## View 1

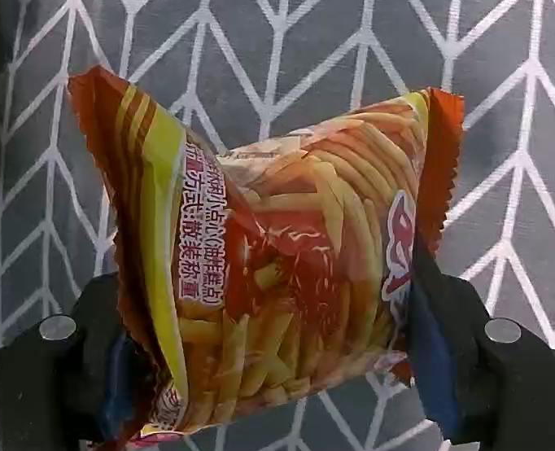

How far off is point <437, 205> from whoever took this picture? 109 millimetres
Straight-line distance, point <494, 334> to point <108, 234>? 135 millimetres
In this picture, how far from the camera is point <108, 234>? 172 millimetres
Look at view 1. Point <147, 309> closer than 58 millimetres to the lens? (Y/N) N
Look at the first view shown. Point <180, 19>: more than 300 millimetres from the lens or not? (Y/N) N
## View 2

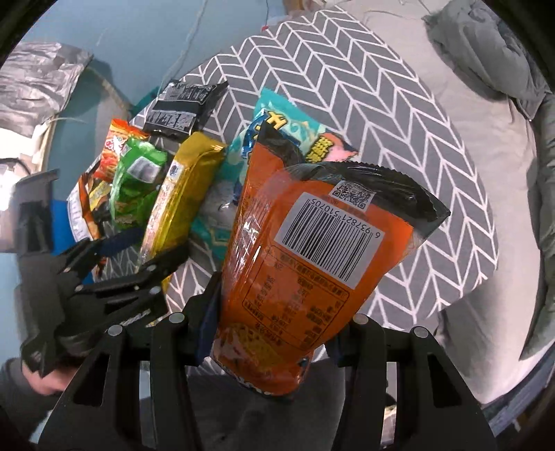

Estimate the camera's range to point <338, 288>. 63 millimetres
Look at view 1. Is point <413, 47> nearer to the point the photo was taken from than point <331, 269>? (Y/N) N
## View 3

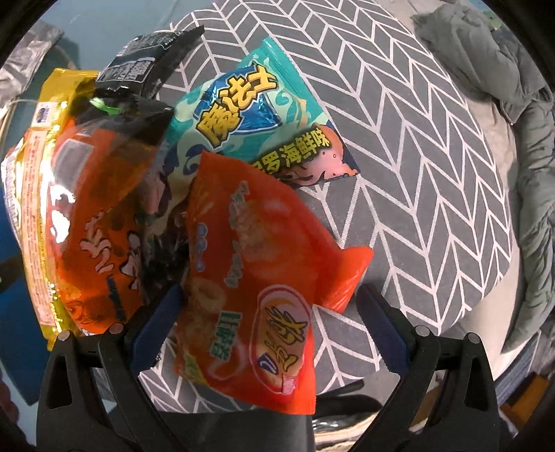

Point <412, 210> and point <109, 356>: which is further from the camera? point <412, 210>
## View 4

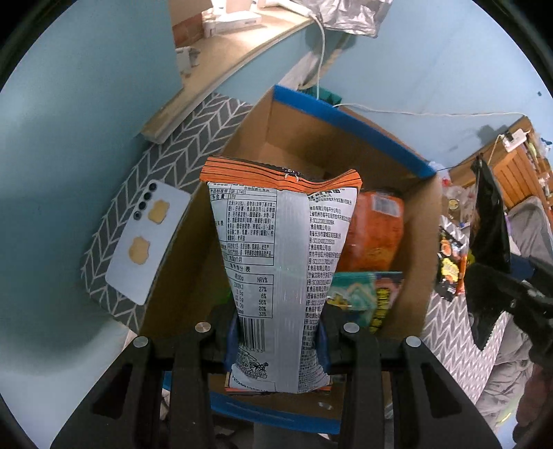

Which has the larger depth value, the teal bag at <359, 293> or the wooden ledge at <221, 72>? the wooden ledge
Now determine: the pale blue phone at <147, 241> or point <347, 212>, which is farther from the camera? the pale blue phone at <147, 241>
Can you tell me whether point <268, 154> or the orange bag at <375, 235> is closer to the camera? the orange bag at <375, 235>
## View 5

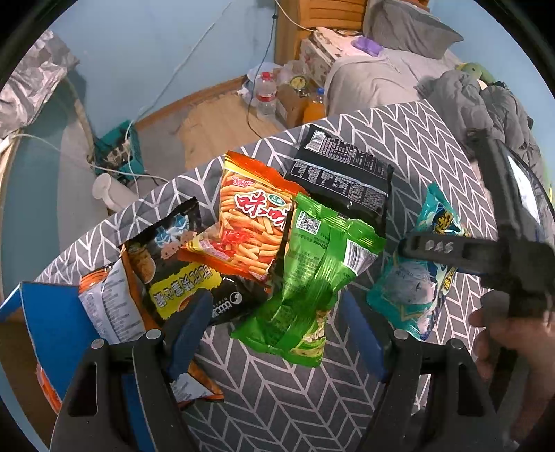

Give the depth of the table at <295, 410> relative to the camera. 156 millimetres
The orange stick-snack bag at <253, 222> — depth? 150 millimetres
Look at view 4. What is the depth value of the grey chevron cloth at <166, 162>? 260 millimetres
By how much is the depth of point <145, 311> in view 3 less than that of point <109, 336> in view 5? 41 millimetres
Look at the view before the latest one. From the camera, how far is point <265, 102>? 190 millimetres
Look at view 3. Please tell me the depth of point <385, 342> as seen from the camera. 69 millimetres
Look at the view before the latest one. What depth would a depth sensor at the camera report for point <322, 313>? 87 millimetres
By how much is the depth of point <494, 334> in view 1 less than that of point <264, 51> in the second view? 116 millimetres
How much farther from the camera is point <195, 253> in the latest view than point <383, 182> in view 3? 44 millimetres
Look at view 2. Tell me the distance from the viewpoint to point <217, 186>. 201 millimetres
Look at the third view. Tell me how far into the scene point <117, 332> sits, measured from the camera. 59 millimetres
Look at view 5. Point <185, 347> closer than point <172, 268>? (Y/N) Y
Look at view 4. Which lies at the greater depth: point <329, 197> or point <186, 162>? point <186, 162>
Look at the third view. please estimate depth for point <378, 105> 105 millimetres
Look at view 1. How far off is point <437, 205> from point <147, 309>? 67 millimetres
